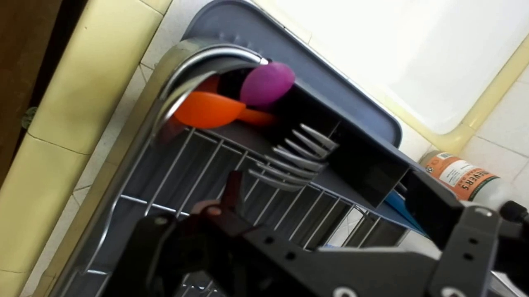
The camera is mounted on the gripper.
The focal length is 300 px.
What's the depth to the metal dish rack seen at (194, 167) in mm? around 308 mm
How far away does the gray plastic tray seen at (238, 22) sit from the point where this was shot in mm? around 264 mm
